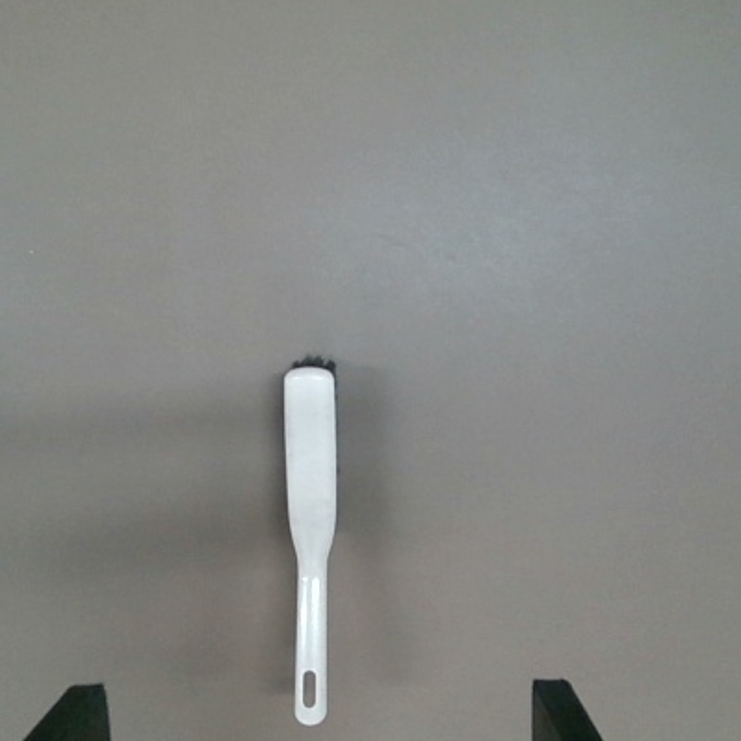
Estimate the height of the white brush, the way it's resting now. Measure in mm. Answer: 58
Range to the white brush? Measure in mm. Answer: 551
